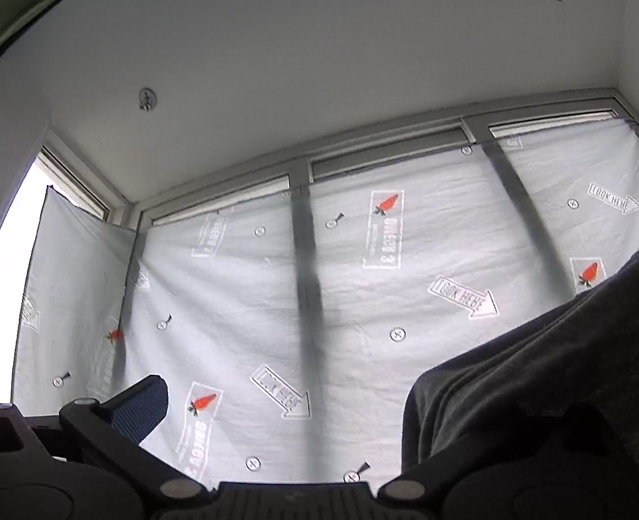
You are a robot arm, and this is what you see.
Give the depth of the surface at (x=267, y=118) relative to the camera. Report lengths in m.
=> 1.081 m.
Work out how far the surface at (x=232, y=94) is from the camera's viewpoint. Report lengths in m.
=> 1.003 m.
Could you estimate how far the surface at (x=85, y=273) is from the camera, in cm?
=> 92.9 cm.
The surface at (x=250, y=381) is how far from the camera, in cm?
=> 75.6 cm.
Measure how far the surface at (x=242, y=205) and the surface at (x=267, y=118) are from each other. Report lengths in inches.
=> 10.9 in.
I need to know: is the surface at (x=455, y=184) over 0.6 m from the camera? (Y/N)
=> Y.
